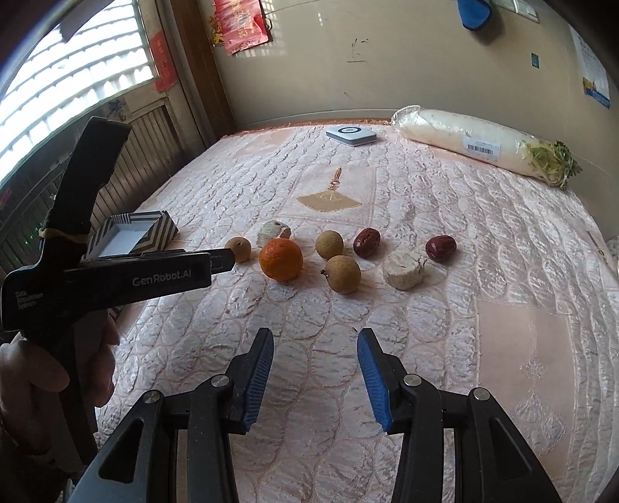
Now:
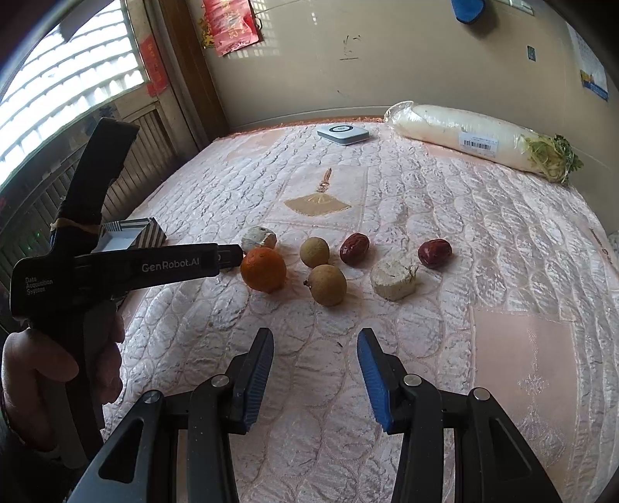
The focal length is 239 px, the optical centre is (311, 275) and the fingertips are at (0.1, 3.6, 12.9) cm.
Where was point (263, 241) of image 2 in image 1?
[280, 235]
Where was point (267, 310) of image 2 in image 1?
[283, 298]
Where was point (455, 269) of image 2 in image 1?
[460, 263]
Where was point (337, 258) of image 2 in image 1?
[350, 251]
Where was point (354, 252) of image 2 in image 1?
[366, 246]
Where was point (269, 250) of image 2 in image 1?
[287, 241]
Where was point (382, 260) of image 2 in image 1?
[393, 253]
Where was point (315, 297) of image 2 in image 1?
[331, 285]
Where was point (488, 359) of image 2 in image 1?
[491, 345]
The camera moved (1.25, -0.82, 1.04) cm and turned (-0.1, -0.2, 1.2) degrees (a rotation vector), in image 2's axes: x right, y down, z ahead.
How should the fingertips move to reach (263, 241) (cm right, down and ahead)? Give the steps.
Same point in image 1: (280, 235)
Lens distortion: small
Without the rotation = (280, 235) rotated by (0.1, 0.2, -1.2) degrees = (280, 235)
Parallax in x = 280 - 263 = 17 px
Pixels from centre = 280 - 311 = -31 px
Depth = (focal length · move right - pixels from centre · move ahead) / parallax = (239 · 1.25 - (-31) · 1.04) / 17 = (298.75 - (-32.24)) / 17 = 330.99 / 17 = 19.5 cm
Right of the camera = (x - centre x) · depth / focal length = (263 - 311) · 19.5 / 239 = -3.9 cm
Down from the camera = (y - centre y) · depth / focal length = (241 - 275) · 19.5 / 239 = -2.8 cm
From the fingertips = (right, down, depth) - fingertips = (-3.9, -2.8, 19.5) - (0.1, 3.6, 12.9) = (-4.0, -6.4, 6.6) cm
Between the fingers? no
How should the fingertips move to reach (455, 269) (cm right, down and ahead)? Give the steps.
Same point in image 1: (460, 263)
Lens distortion: too large to triangulate
Depth ≈ 16.0 cm
Right of the camera ≈ 11.2 cm
Down from the camera ≈ -0.4 cm
From the fingertips = (right, down, depth) - fingertips = (11.2, -0.4, 16.0) - (0.1, 3.6, 12.9) = (11.1, -4.0, 3.1) cm
Between the fingers? no
